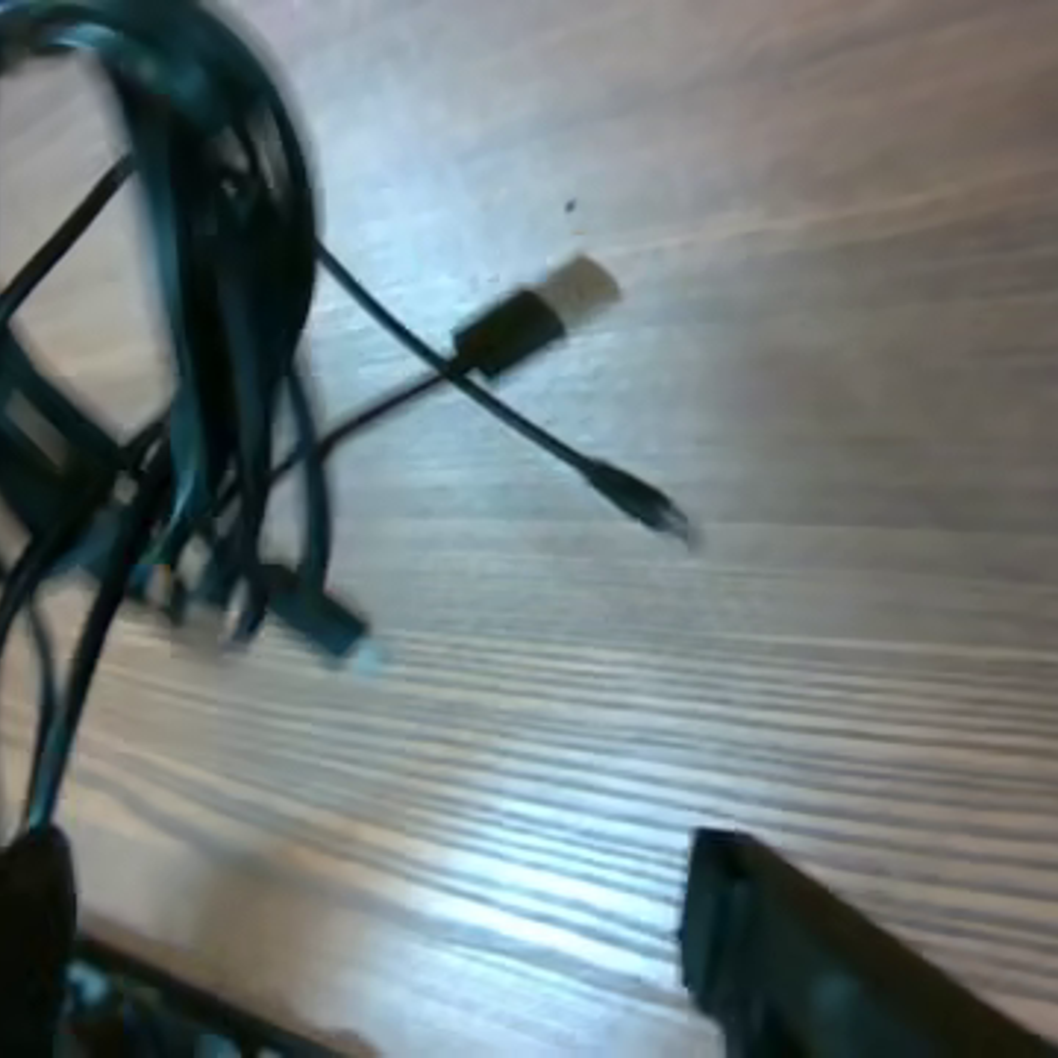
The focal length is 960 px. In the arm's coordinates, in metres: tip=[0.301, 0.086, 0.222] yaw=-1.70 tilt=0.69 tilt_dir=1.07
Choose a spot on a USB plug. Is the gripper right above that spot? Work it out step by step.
USB plug: at (568, 295)
Spot straight below the gripper: (891, 526)
Offset right in the picture ≈ -0.109 m
Offset up in the picture ≈ 0.068 m
Picture right, in the arm's axes = (cos(yaw), sin(yaw)) = (cos(-1.70), sin(-1.70)) = (-0.129, -0.992)
Picture up, in the arm's axes = (-sin(yaw), cos(yaw)) = (0.992, -0.129)
Move = offset right × picture right + offset up × picture up = -0.109 × (-0.129, -0.992) + 0.068 × (0.992, -0.129) = (0.082, 0.099) m
New position = tip + move = (0.301, 0.086) + (0.082, 0.099) = (0.383, 0.185) m
Distance to move = √(0.082² + 0.099²) = 0.129 m
Lined up (within 0.02 m)? 0.129 ≥ 0.02, so no
